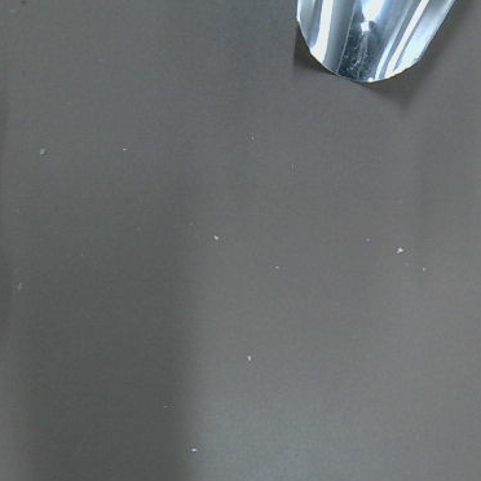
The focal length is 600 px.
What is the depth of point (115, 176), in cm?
32.7
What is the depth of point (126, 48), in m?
0.324
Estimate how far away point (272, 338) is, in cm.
33.8
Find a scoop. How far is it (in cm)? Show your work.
Position in the image: (369, 27)
Endpoints: (300, 29), (437, 29)
Apparent span = 437 - 300 = 137 px
Actual span ≈ 7.3 cm
Distance from the camera = focal length * actual span / apparent span = 600 * 7.3 / 137 = 32.0 cm
